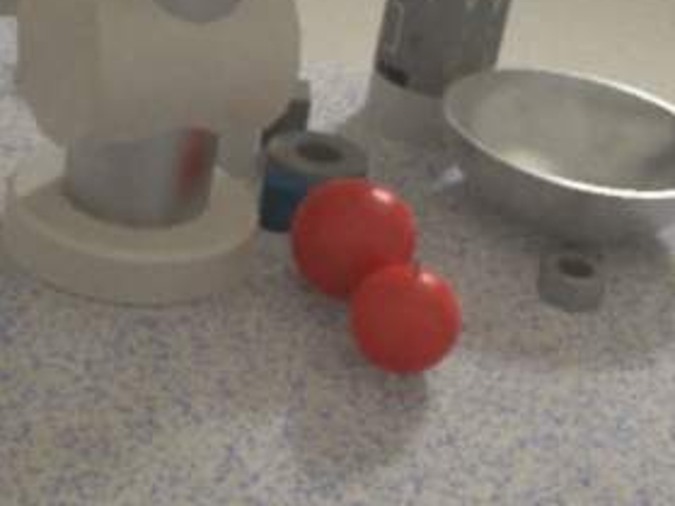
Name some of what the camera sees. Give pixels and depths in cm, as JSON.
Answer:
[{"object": "nut", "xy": [572, 282], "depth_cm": 100.5}, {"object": "cap", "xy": [281, 199], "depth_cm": 102.7}]

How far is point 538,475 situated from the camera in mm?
858

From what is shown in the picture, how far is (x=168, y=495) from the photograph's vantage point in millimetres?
796

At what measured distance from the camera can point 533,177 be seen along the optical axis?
3.384 feet

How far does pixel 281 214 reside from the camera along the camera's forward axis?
103.2 cm

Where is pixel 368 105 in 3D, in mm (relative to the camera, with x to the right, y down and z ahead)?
(23, -107, 1208)

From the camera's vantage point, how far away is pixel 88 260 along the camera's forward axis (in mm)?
918

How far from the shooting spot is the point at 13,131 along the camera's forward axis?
109.8cm

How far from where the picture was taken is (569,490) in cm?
85.2

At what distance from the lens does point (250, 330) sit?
0.934m

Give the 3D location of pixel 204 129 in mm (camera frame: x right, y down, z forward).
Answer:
(-73, -68, 929)
